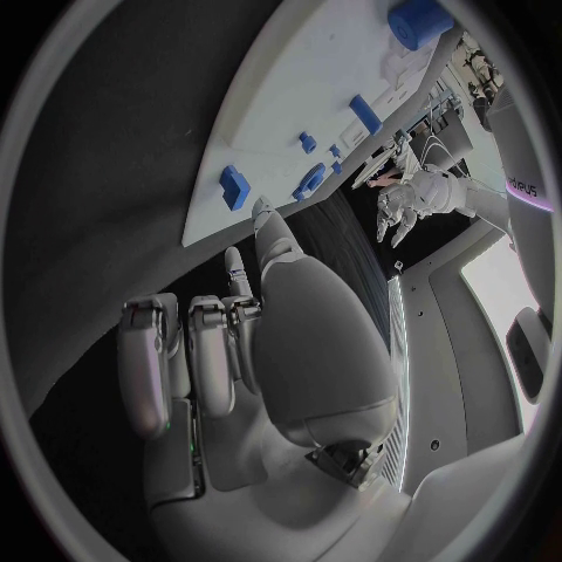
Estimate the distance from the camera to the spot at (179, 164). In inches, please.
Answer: 3.4
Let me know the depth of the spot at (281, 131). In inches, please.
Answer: 4.1
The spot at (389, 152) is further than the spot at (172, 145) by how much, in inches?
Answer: 40.9
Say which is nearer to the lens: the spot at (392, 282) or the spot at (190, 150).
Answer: spot at (190, 150)
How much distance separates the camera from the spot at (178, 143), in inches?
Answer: 2.9
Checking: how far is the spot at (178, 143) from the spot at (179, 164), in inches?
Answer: 0.6
